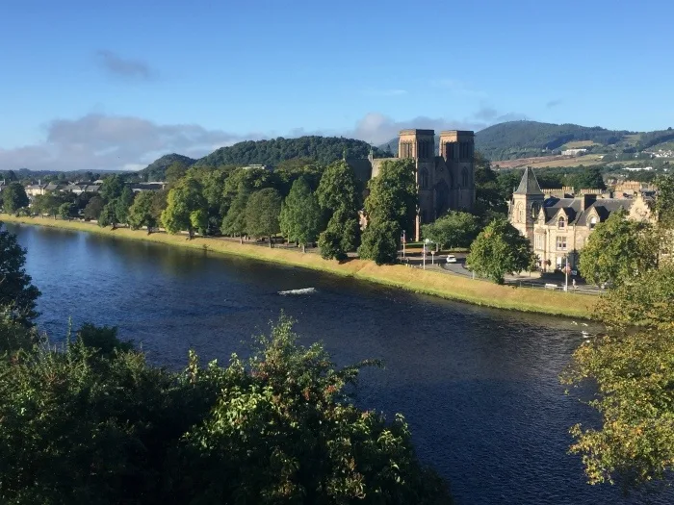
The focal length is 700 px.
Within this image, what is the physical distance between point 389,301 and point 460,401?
103 ft

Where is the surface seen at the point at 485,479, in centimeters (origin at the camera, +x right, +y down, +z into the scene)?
(675, 1031, 3180)

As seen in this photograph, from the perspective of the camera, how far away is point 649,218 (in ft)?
201

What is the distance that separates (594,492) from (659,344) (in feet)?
30.4

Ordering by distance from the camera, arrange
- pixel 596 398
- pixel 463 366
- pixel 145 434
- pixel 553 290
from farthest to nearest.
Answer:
pixel 553 290, pixel 463 366, pixel 596 398, pixel 145 434

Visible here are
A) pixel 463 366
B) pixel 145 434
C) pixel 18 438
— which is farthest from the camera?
pixel 463 366

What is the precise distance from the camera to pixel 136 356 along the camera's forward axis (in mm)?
24359

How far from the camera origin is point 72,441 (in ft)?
60.6

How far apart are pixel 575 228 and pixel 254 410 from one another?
215 ft

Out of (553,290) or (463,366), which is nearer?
(463,366)

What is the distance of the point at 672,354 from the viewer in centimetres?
2283

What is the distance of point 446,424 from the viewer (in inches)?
1487

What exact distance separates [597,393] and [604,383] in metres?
14.8

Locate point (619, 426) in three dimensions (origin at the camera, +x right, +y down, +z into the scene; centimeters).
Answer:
(910, 561, 2258)

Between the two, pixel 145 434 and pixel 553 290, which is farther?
pixel 553 290

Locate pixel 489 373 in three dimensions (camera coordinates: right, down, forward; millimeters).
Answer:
(10140, 8061, 46562)

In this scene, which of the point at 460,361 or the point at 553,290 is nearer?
the point at 460,361

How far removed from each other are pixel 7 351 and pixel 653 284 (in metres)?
25.7

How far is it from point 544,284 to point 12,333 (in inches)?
2065

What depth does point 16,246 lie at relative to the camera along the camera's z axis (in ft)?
193

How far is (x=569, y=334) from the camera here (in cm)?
5716

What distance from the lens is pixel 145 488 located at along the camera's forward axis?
66.3 feet

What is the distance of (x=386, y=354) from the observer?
168ft
